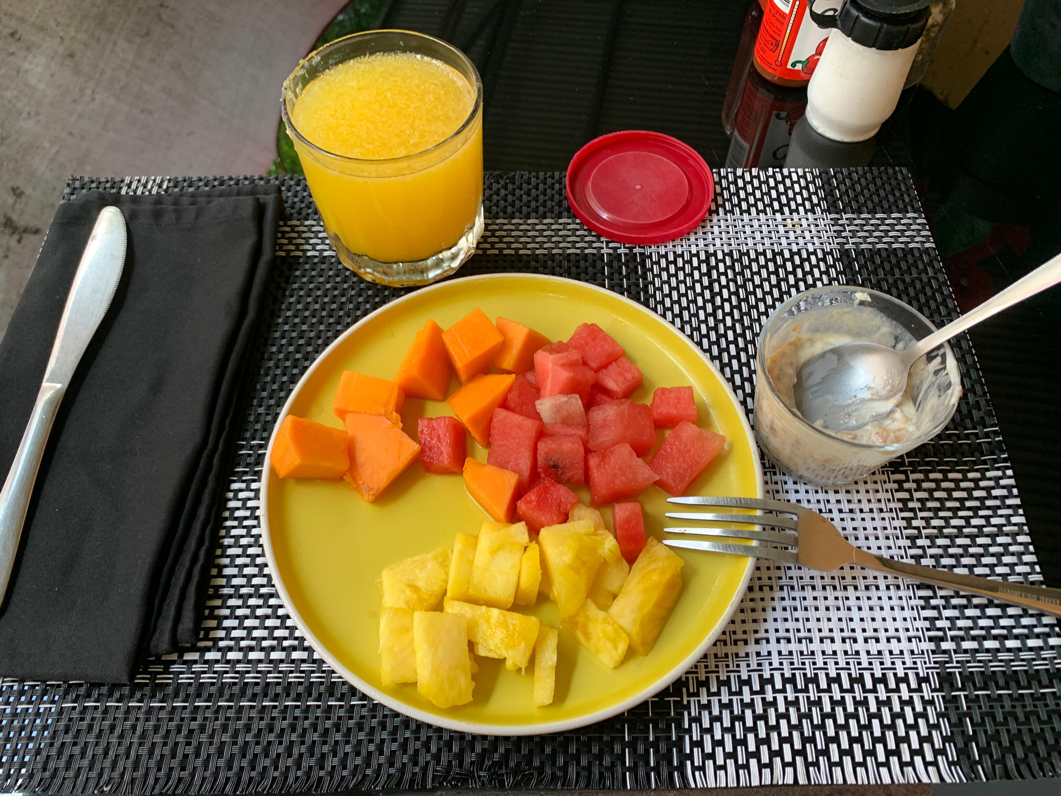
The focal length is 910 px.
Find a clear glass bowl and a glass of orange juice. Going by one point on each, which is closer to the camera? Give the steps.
Clear glass bowl: pixel (820, 443), depth ≈ 36.4 cm
Glass of orange juice: pixel (391, 152), depth ≈ 40.4 cm
Depths: 36.4 < 40.4
Closer to the camera: clear glass bowl
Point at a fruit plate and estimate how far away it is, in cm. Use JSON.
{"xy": [439, 507], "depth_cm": 38.6}
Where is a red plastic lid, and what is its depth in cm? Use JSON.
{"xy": [639, 187], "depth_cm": 48.7}
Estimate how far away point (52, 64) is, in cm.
62.2
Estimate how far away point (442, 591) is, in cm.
35.9
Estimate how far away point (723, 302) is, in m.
0.449
